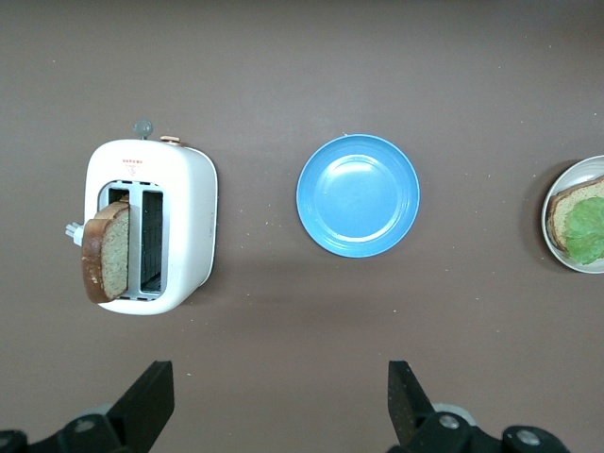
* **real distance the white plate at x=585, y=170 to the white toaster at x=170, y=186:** 65.4cm.
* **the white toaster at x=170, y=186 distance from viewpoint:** 44.5cm.
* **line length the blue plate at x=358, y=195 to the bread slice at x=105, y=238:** 37.7cm.
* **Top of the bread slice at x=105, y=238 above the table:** 23.7cm.
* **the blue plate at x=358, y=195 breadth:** 19.8cm.
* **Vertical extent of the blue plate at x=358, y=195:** 2.2cm.
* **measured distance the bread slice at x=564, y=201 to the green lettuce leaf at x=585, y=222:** 4.5cm.
